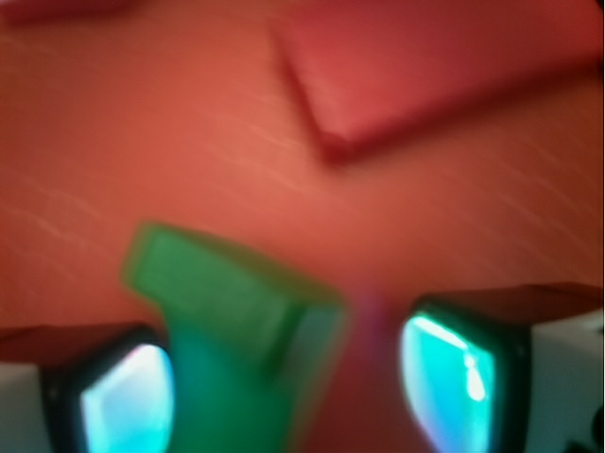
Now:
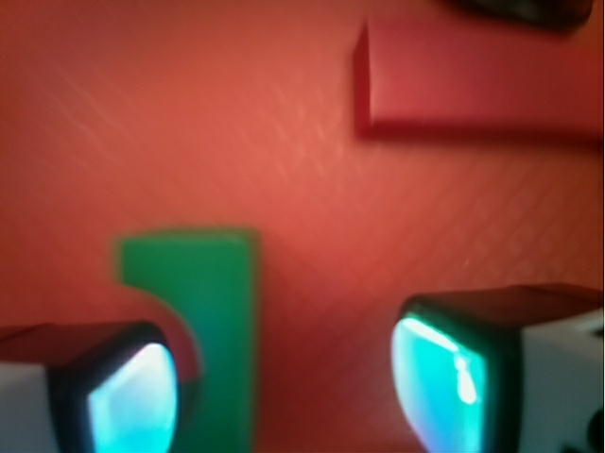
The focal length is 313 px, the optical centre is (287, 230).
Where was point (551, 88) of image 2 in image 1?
out of view
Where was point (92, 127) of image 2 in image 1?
out of view
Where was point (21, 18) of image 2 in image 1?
out of view
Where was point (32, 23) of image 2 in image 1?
out of view
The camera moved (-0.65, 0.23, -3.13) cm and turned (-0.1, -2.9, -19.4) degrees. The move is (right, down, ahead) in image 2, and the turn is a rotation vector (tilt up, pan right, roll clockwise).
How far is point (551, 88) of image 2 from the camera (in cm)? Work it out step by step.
Match in image 1: out of view, so can't triangulate
Depth by eye ≈ 8.3 cm
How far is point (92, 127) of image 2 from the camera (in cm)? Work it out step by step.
Match in image 1: out of view, so can't triangulate
Depth by eye ≈ 9.7 cm
